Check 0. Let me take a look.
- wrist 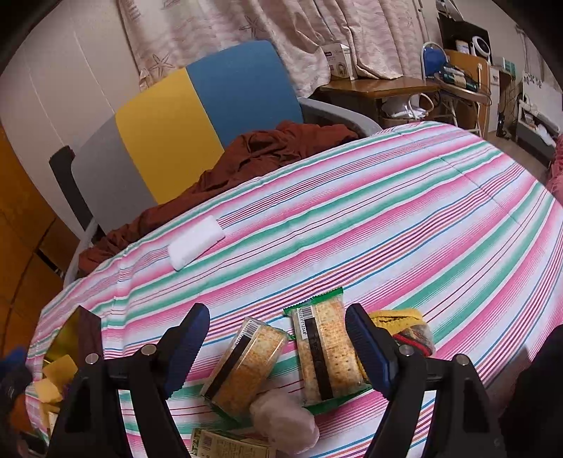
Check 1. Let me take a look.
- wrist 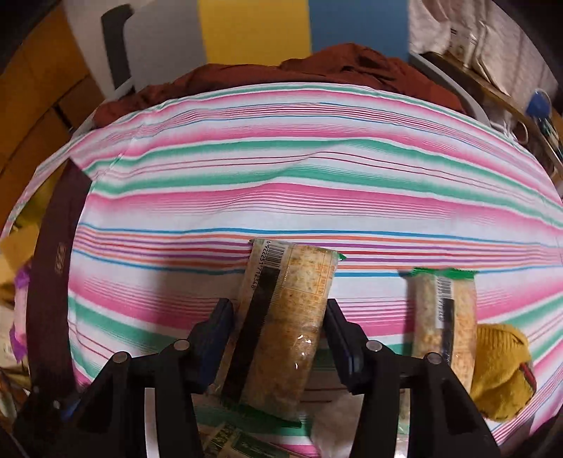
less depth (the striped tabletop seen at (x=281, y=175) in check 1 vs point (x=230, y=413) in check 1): point (x=230, y=413) in check 1
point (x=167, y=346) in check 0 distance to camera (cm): 7.4
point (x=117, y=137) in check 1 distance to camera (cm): 24.8
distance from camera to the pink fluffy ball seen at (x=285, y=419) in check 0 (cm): 12.1
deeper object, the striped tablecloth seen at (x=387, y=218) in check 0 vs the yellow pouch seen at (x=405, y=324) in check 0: striped tablecloth
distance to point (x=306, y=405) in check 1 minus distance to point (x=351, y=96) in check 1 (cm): -12.8
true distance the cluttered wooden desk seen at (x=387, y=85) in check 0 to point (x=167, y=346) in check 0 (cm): 107.0
